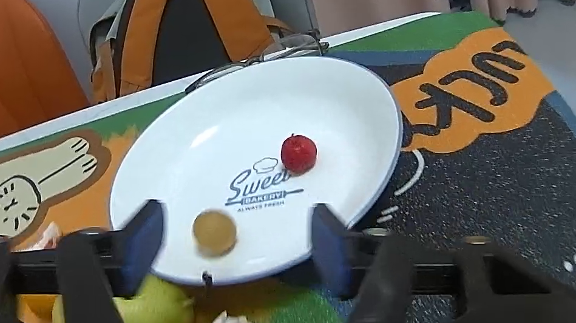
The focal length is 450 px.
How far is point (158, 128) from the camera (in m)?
0.36
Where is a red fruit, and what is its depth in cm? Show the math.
Pixel: (298, 153)
Endpoints: (298, 134), (298, 175)
Apparent size = 175 - 134 = 41 px
Actual size ≈ 2.8 cm
Distance from the camera = focal length * actual size / apparent size = 450 * 2.8 / 41 = 30.7 cm
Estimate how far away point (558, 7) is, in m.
1.43
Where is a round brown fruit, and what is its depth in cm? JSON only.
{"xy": [215, 231], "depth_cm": 26.7}
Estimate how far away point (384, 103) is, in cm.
27.9
